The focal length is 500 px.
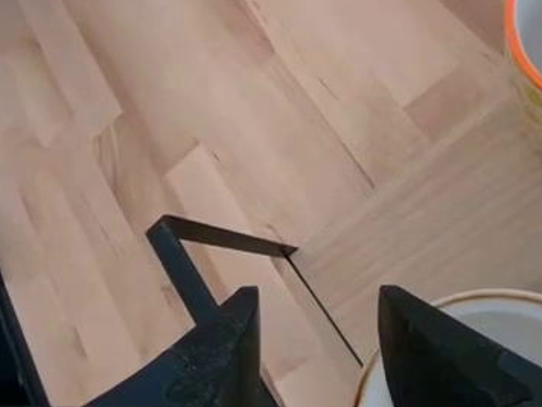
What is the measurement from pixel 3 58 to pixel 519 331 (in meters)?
0.556

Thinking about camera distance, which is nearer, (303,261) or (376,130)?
(303,261)

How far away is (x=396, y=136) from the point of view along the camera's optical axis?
1.115ft

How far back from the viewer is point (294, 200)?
362mm

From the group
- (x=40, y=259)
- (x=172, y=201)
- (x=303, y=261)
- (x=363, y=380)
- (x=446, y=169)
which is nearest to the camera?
(x=363, y=380)

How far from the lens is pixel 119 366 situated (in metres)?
0.398

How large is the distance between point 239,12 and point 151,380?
393mm

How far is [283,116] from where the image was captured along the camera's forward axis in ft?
1.242

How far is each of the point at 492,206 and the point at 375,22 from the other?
0.559 ft

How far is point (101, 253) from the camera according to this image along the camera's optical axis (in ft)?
1.400

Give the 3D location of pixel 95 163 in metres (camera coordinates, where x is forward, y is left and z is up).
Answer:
(0.449, 0.159, 0.035)

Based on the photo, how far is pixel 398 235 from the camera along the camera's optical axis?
0.934ft

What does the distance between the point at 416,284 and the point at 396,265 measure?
0.59 inches

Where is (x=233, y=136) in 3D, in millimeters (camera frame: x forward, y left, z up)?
(394, 29, 53)

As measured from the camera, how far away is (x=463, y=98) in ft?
1.069

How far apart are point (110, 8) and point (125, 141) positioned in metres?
0.138

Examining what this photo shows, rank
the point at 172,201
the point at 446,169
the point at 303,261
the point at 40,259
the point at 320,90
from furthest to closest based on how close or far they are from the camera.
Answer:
the point at 40,259 → the point at 172,201 → the point at 320,90 → the point at 303,261 → the point at 446,169

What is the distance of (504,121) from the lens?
273mm

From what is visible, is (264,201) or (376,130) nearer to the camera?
(376,130)

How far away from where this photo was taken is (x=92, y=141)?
0.456 meters

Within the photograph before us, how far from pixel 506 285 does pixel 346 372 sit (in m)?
0.122

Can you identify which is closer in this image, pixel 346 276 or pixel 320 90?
pixel 346 276

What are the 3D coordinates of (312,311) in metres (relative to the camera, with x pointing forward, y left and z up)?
(0.342, -0.029, -0.076)
